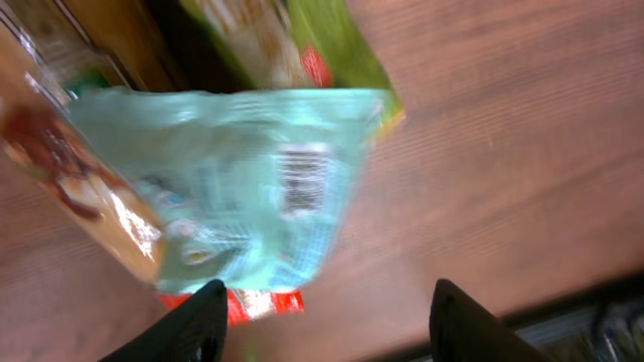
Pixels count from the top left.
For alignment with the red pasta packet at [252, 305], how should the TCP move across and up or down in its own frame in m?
0.044 metres to the left; 0.090 metres down
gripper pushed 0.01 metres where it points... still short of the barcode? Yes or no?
yes
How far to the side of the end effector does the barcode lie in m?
0.005 metres to the left
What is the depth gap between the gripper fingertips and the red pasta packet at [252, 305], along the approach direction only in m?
about 0.081 metres
